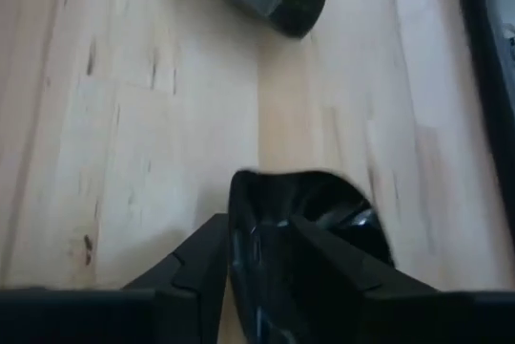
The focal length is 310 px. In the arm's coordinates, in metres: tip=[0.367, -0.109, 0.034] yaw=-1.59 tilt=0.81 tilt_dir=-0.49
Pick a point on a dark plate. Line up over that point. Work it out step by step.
Dark plate: pixel (264, 205)
Spot straight below the gripper: (239, 231)
Error right in the picture ≈ 0.011 m
Error up in the picture ≈ 0.011 m
Picture right, in the arm's axes = (cos(yaw), sin(yaw)) = (cos(-1.59), sin(-1.59)) = (-0.019, -1.000)
Picture up, in the arm's axes = (-sin(yaw), cos(yaw)) = (1.000, -0.019)
Move = error right * picture right + error up * picture up = 0.011 * (-0.019, -1.000) + 0.011 * (1.000, -0.019) = (0.011, -0.011) m
Goal = tip + move = (0.367, -0.109) + (0.011, -0.011) = (0.378, -0.120) m
Distance to move = sqrt(0.011^2 + (-0.011)^2) = 0.016 m
Lined up already (within 0.02 m)? 0.016 < 0.02, so yes
